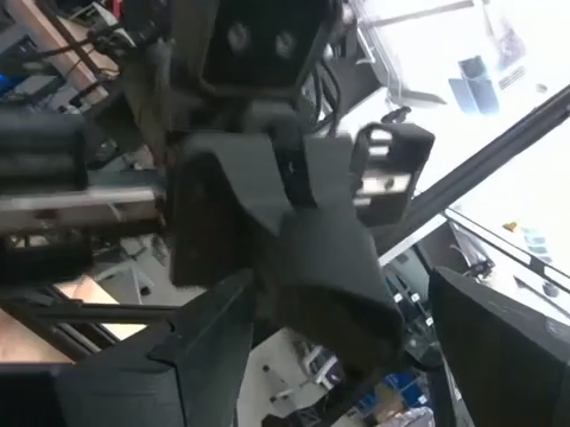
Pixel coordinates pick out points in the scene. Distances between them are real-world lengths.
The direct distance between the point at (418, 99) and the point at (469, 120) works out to 0.9 metres.
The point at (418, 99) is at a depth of 4.0 metres.
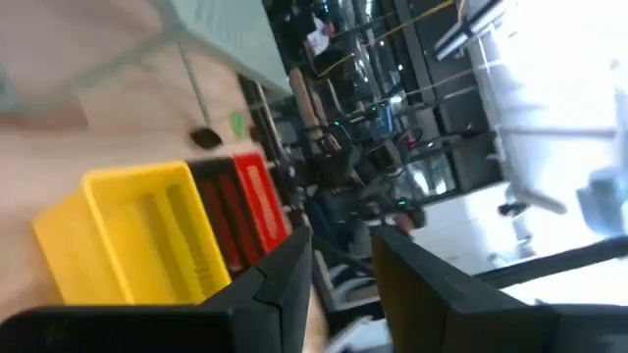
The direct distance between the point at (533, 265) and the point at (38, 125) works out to 0.9 metres.
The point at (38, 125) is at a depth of 0.2 metres.
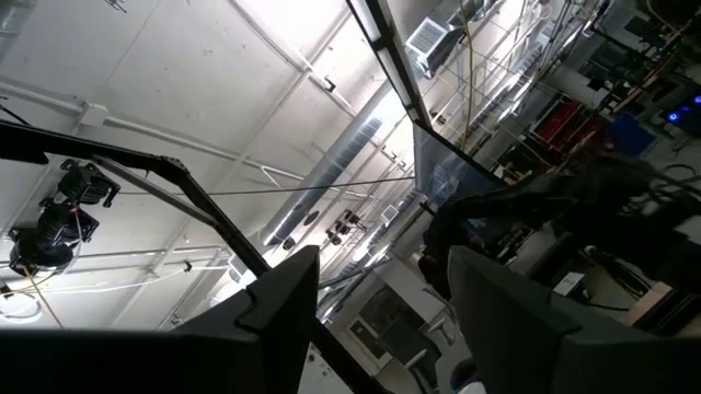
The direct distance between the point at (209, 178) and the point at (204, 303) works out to 1.9 metres.
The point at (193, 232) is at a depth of 3.5 metres.
